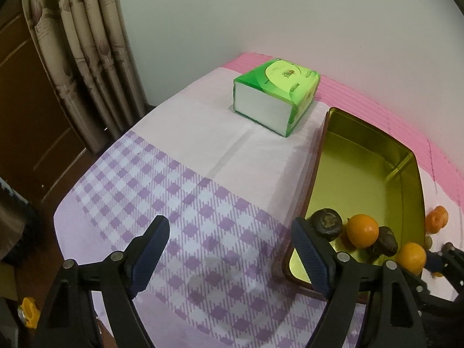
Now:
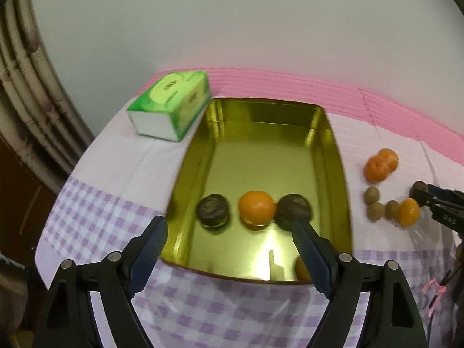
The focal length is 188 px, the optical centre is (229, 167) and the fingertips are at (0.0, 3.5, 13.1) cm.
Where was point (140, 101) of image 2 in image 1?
[254, 77]
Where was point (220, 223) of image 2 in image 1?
[333, 240]
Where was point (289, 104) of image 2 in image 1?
[392, 140]
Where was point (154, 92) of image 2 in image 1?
[270, 74]
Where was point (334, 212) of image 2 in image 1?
[402, 251]
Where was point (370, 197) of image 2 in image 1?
[426, 244]
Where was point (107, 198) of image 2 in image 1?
[188, 175]
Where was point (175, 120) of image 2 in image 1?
[293, 114]
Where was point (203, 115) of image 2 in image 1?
[323, 120]
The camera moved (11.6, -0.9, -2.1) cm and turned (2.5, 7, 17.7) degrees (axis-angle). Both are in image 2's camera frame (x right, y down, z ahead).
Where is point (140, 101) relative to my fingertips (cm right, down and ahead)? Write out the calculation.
Same point in image 1: (254, 77)
Lens distortion: too large to triangulate
Depth by eye ≈ 27.7 cm
Right of the camera ≈ -15.0 cm
Down from the camera ≈ -11.2 cm
Offset = (right, down, depth) - fingertips = (-15.0, -11.2, 27.7) - (0.0, 3.5, 13.1) = (-15.0, -14.7, 14.6) cm
Would the fingertips close on that exact spot? no
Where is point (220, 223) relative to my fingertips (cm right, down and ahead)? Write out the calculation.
Same point in image 1: (333, 240)
Lens distortion: too large to triangulate
Depth by eye ≈ 19.6 cm
Right of the camera ≈ -1.0 cm
Down from the camera ≈ 6.0 cm
Offset = (right, down, depth) - fingertips = (-1.0, 6.0, 19.6) - (0.0, 3.5, 13.1) = (-1.0, 2.5, 6.5) cm
Would the fingertips close on that exact spot? no
